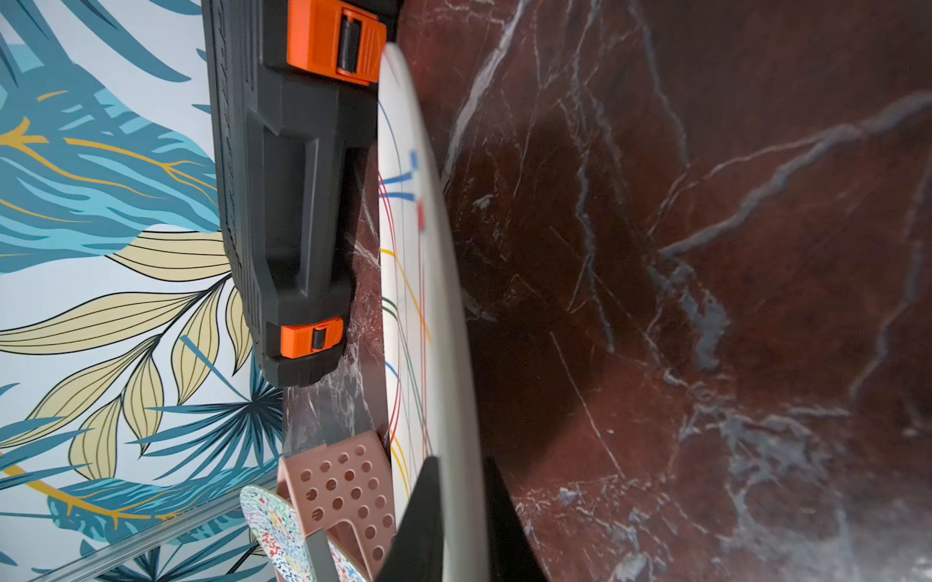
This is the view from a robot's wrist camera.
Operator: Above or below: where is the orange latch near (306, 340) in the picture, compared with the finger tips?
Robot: Above.
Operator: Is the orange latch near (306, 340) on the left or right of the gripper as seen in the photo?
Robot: Left.
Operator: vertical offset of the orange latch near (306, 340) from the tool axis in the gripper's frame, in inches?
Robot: Down: 3.5 in.
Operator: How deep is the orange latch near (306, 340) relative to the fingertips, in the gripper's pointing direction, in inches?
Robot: ~7.3 in.
